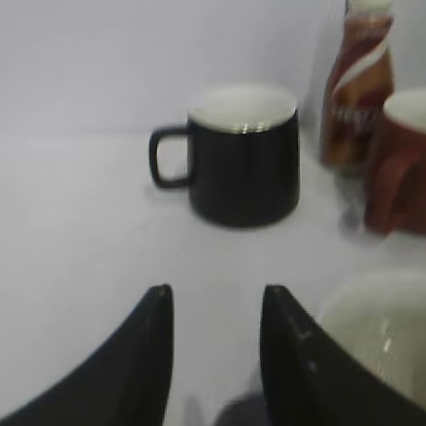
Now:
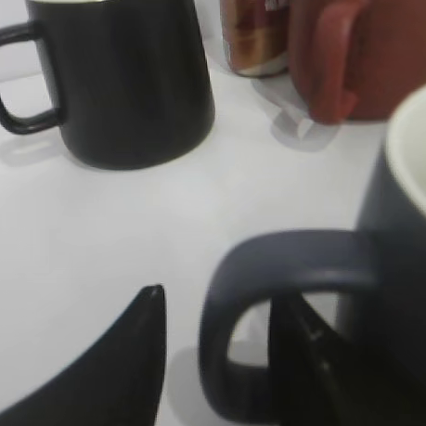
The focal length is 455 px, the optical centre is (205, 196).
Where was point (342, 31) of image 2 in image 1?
[396, 176]
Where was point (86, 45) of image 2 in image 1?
[221, 148]
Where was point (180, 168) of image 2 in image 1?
[264, 236]
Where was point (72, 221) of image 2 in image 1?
[185, 257]
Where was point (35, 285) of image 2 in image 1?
hidden
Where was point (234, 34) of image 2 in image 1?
[327, 142]
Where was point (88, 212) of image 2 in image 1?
[196, 253]
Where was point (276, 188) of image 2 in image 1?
[326, 270]
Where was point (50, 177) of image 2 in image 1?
[175, 221]
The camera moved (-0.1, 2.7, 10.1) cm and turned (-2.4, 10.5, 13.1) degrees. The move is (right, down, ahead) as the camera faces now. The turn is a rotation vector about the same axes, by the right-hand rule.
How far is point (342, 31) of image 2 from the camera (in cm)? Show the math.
Match in image 1: (396, 176)
Lens distortion: small
Without the rotation = (396, 176) rotated by (2.4, -10.5, -13.1) degrees = (294, 127)
Parallax in y = 127 - 31 = 96 px
Pixels from centre = 127 - 196 = -69 px
Depth = (focal length × move down - pixels from centre × move ahead) / parallax = (455 × 2.7 - (-69) × 10.1) / 96 = (1228.5 - (-696.9)) / 96 = 1925.4 / 96 = 20.1 cm
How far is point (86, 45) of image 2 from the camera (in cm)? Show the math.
Match in image 1: (221, 148)
Lens distortion: small
Without the rotation = (221, 148) rotated by (2.4, -10.5, -13.1) degrees = (124, 135)
Parallax in y = 135 - 45 = 90 px
Pixels from centre = 135 - 196 = -61 px
Depth = (focal length × move down - pixels from centre × move ahead) / parallax = (455 × 2.7 - (-61) × 10.1) / 90 = (1228.5 - (-616.1)) / 90 = 1844.6 / 90 = 20.5 cm
